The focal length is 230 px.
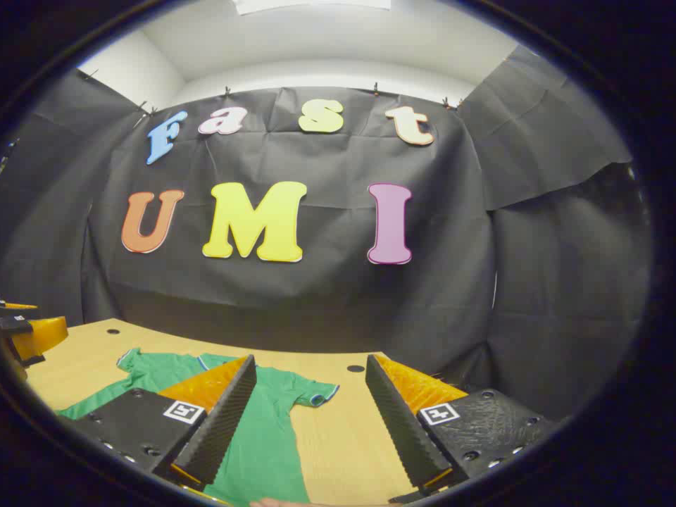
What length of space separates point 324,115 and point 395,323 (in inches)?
39.96

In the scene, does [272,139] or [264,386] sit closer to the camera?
[264,386]

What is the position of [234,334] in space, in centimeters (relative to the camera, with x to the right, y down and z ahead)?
(-34.5, 31.1, 66.3)

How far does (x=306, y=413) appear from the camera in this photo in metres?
0.34

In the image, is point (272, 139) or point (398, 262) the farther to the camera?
point (272, 139)

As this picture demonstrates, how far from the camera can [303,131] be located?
2.711 ft

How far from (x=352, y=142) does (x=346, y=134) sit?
5.8cm

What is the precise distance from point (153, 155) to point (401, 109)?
4.095 feet

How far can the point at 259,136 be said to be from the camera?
802mm

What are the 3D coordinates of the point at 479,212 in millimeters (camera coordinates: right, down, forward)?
(540, -179, 725)

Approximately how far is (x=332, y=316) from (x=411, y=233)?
0.40m

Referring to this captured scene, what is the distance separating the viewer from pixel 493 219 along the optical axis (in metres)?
0.70

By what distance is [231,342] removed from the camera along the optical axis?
66.3 centimetres

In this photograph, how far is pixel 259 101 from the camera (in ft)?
2.76

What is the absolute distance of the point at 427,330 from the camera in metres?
0.70

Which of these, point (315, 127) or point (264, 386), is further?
point (315, 127)

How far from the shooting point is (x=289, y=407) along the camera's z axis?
33.9 centimetres
